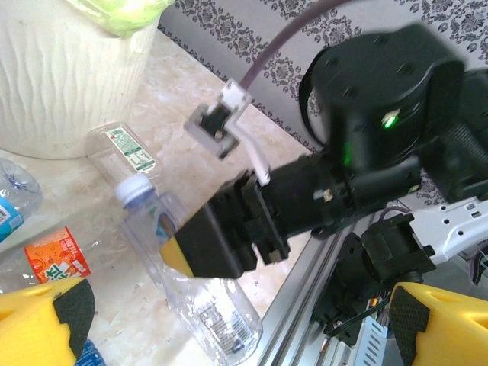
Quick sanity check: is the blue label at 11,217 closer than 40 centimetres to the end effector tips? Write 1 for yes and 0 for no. 1
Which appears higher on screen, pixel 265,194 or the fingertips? pixel 265,194
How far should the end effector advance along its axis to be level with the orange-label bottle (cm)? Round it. 15 centimetres
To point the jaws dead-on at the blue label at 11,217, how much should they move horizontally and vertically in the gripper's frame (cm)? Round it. left by 22 centimetres, down by 8 centimetres
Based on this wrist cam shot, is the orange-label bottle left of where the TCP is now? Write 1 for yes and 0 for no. 1
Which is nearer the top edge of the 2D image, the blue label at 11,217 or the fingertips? the blue label at 11,217
